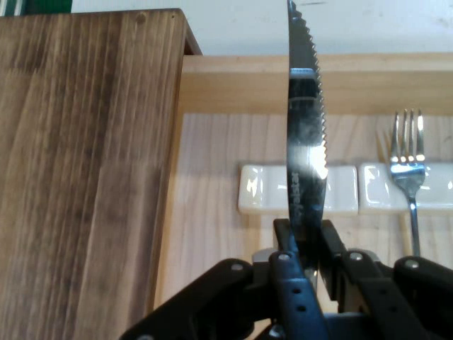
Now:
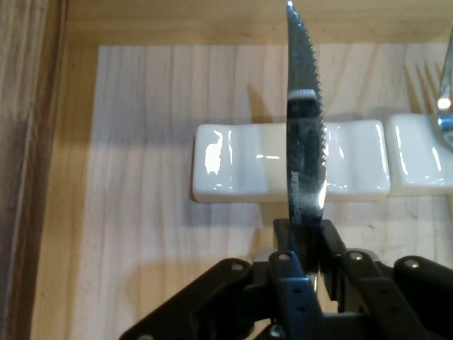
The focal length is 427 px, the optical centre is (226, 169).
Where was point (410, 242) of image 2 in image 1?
[373, 243]
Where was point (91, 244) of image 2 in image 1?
[176, 237]
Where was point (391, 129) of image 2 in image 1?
[361, 172]
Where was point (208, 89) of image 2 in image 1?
[249, 142]
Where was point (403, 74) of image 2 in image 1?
[374, 136]
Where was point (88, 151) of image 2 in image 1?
[175, 179]
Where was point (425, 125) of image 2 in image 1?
[383, 170]
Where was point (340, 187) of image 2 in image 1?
[327, 207]
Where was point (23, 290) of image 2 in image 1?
[157, 250]
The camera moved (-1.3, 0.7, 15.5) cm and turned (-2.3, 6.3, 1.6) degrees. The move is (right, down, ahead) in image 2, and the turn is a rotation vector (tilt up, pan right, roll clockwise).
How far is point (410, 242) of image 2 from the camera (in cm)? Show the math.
Same point in image 1: (373, 243)
Lens distortion: small
Without the rotation = (373, 243) rotated by (2.3, -6.3, -1.6) degrees = (323, 220)
Shift in x = 323 - 410 = -87 px
Pixels from centre = 323 - 226 = 97 px
Depth = (focal length · move right - pixels from centre · move ahead) / shift = (427 · (-1.3) - 97 · 15.5) / (-87) = (-555.1 - 1503.5) / (-87) = -2058.6 / (-87) = 23.7 cm
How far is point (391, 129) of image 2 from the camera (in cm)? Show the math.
Same point in image 1: (361, 172)
Lens distortion: small
Without the rotation = (361, 172) rotated by (2.3, -6.3, -1.6) degrees = (311, 152)
Shift in x = 311 - 391 = -80 px
Pixels from centre = 311 - 226 = 85 px
Depth = (focal length · move right - pixels from centre · move ahead) / shift = (427 · (-1.3) - 85 · 15.5) / (-80) = (-555.1 - 1317.5) / (-80) = -1872.6 / (-80) = 23.4 cm
